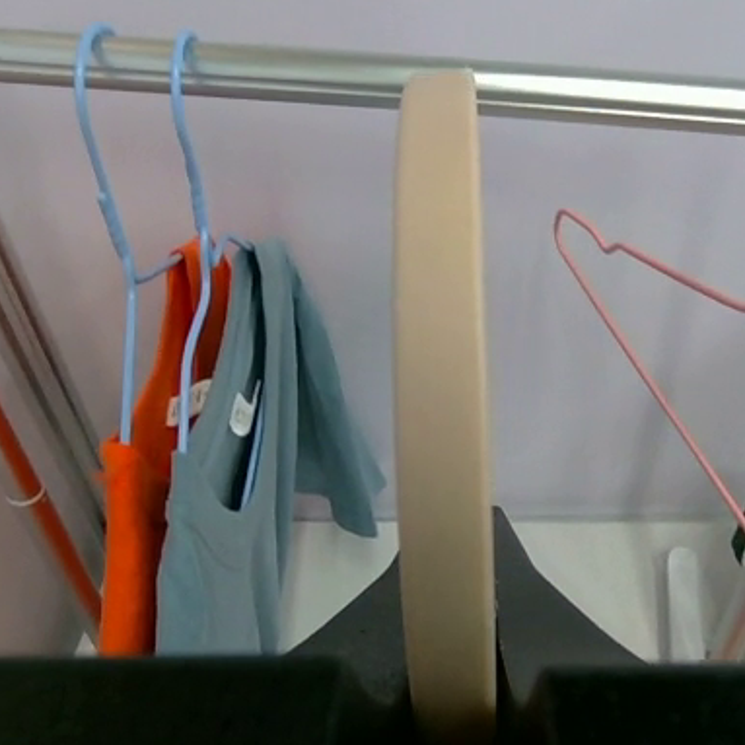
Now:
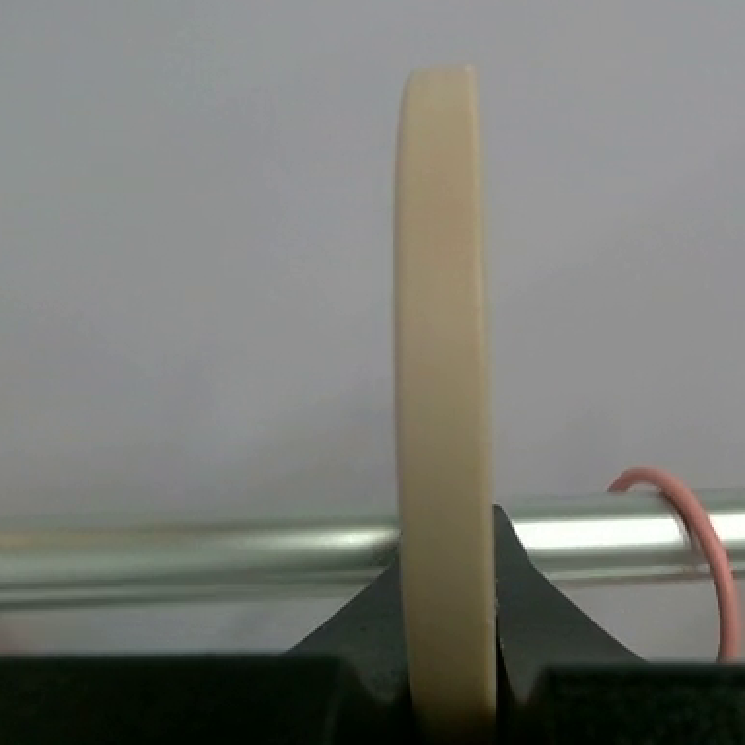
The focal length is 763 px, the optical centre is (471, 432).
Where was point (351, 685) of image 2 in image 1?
on the gripper
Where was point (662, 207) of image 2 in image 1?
out of view
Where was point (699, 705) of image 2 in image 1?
on the gripper
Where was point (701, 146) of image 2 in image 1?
out of view
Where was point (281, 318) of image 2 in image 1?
[521, 11]
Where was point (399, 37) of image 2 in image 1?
out of view
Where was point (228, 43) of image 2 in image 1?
out of view
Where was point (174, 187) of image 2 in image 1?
out of view
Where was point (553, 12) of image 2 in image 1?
out of view
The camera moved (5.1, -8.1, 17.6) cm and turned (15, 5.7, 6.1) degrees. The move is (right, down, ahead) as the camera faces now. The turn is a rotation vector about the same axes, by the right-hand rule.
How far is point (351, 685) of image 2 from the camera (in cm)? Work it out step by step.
Same point in image 1: it moves with the camera, so can't triangulate
Depth ≈ 3.9 cm
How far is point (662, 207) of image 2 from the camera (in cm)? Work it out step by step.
Same point in image 1: out of view, so can't triangulate
Depth ≈ 37.8 cm
